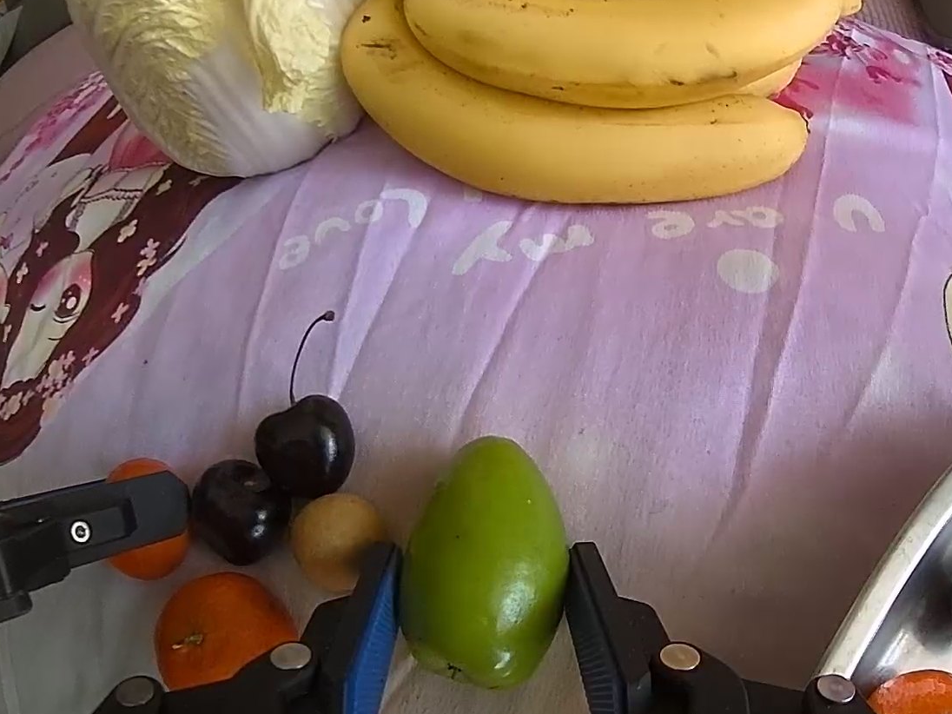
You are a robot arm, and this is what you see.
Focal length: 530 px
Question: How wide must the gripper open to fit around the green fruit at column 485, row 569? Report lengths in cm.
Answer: Somewhere near 3.4 centimeters.

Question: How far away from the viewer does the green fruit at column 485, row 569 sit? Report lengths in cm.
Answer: The depth is 10.1 centimeters.

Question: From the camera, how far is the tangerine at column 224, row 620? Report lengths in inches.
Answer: Maybe 4.5 inches.

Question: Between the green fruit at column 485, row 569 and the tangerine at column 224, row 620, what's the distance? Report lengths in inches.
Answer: Looks like 2.7 inches.

